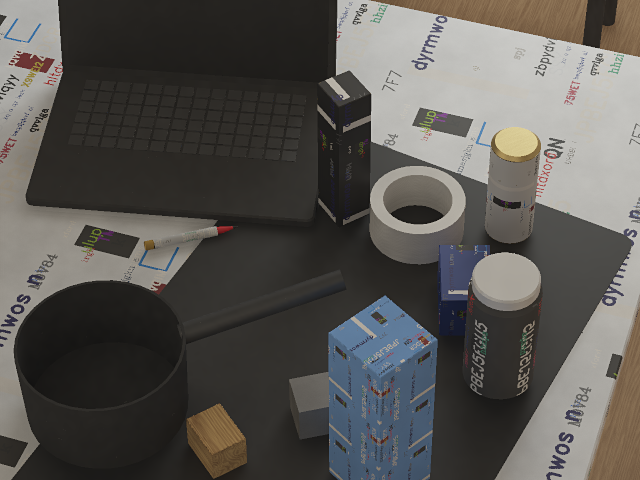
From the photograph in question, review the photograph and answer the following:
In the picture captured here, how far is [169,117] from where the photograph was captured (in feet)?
7.551

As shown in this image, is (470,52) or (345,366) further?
(470,52)

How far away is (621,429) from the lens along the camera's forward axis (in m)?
2.960

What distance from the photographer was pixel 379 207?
7.053 ft

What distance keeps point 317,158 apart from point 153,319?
32.9 centimetres

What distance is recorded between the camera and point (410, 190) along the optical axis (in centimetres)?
220.1

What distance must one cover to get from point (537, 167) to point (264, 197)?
31.4 cm

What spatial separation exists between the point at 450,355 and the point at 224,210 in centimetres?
31.5

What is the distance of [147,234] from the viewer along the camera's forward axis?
219.4 centimetres

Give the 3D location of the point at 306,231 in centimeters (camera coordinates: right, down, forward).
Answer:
(-1.5, -0.9, 219.2)

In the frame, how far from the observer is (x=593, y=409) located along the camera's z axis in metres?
2.021

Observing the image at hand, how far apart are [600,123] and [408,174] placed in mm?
270

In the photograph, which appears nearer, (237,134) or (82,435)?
(82,435)

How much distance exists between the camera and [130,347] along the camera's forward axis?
2.074m

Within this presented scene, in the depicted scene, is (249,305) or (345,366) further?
(249,305)

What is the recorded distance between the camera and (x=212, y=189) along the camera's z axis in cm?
222.1

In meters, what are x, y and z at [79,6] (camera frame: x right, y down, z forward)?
(-0.280, -0.272, 2.307)
